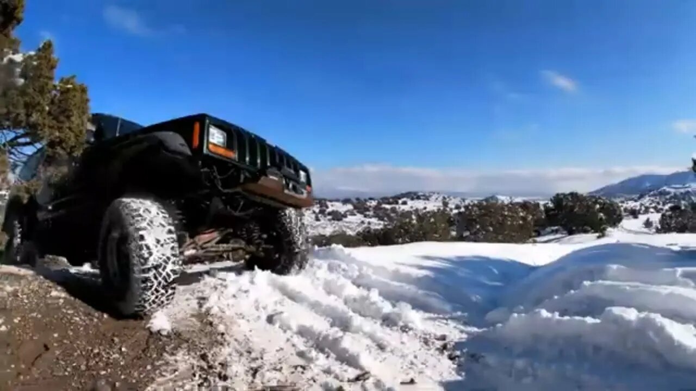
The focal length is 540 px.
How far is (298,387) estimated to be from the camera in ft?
10.7

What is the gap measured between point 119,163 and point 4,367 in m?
1.96

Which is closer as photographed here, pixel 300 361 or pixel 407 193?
pixel 300 361

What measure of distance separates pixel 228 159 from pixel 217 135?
0.20m

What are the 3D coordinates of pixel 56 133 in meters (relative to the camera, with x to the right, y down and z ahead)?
(-3.38, -0.72, 6.26)

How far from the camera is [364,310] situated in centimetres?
515

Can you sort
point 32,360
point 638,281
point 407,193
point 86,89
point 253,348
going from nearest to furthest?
1. point 32,360
2. point 253,348
3. point 638,281
4. point 86,89
5. point 407,193

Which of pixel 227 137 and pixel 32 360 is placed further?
pixel 227 137

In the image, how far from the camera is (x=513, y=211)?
19.0m

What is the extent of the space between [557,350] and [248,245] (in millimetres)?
3222

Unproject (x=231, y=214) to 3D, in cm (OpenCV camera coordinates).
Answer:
(-109, 18, 502)

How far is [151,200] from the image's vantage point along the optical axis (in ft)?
14.0

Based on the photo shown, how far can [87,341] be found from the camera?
354 centimetres

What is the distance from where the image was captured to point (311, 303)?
506cm

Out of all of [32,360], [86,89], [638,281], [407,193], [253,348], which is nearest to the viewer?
[32,360]

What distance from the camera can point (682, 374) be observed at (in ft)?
10.5

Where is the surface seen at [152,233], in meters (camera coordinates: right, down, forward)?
(-1.41, 0.27, 3.89)

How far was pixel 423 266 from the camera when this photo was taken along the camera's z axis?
7.15 metres

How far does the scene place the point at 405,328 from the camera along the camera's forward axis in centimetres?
472

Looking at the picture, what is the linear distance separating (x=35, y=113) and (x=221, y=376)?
451 cm

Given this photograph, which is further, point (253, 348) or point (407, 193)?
point (407, 193)

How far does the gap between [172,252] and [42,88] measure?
11.9 feet

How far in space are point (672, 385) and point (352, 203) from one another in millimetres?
41999
